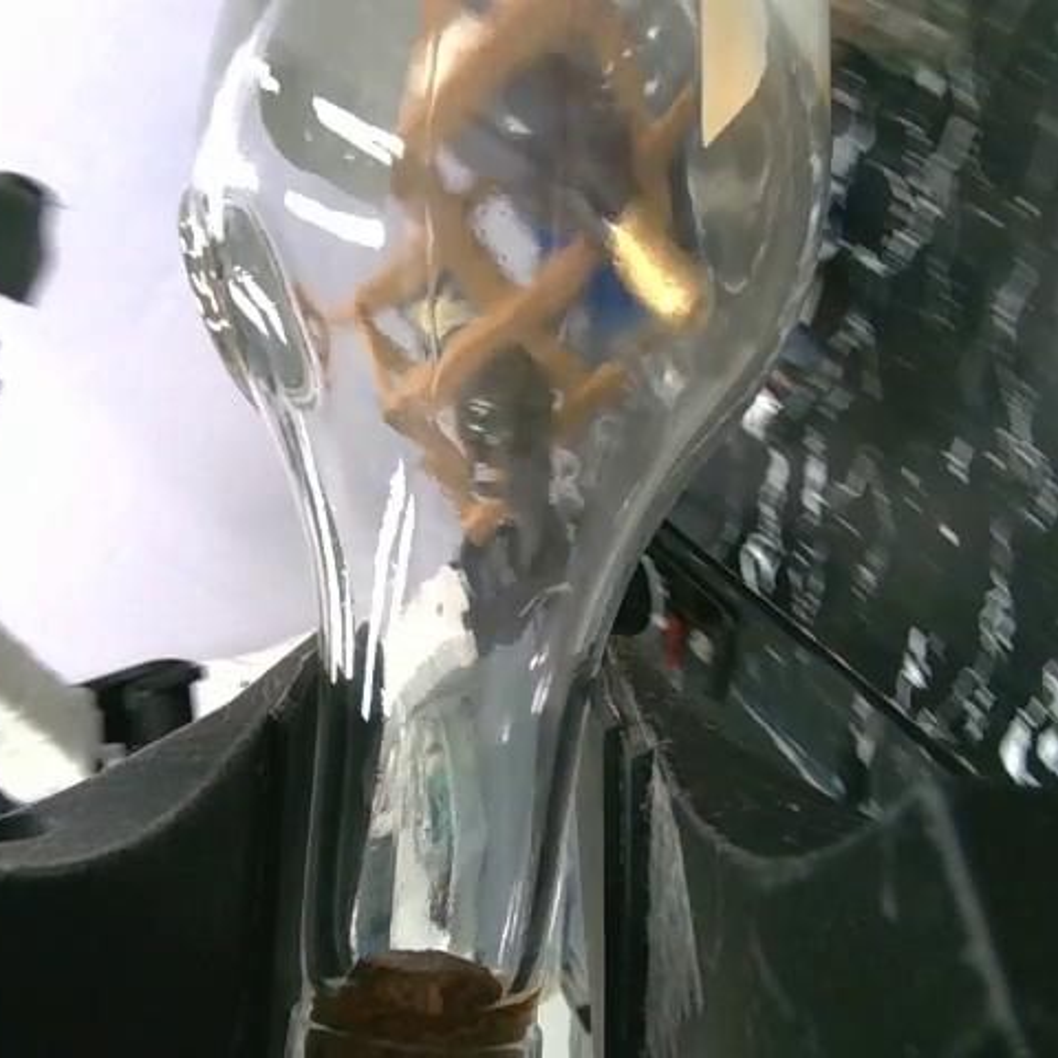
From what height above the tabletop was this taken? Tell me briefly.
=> The lens's height over the tabletop is 32.4 centimeters.
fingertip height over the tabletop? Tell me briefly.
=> To bring its tips level with the tabletop, the hand must descend 28.5 centimeters.
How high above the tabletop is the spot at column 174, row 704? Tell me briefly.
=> The spot at column 174, row 704 is 34.3 centimeters above the tabletop.
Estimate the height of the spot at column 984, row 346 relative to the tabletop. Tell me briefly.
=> Measured up from the tabletop, the spot at column 984, row 346 is at 0.0 centimeters.
